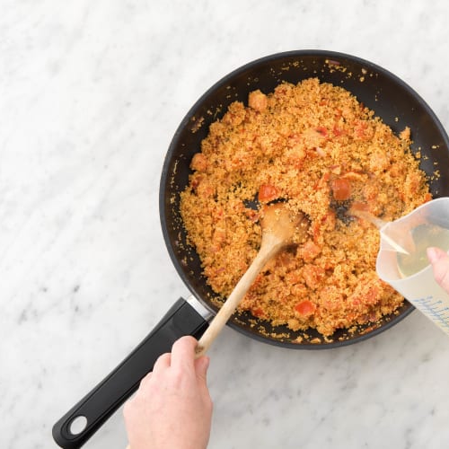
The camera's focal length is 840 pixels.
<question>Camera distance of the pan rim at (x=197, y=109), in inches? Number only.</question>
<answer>29.8</answer>
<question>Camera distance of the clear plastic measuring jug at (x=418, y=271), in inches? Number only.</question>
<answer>26.8</answer>
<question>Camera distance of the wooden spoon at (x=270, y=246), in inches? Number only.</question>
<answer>30.1</answer>
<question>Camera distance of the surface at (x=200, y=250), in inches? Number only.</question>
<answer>31.1</answer>
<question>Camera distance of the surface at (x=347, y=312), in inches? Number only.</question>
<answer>30.6</answer>
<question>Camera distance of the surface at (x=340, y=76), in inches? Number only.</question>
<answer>31.7</answer>
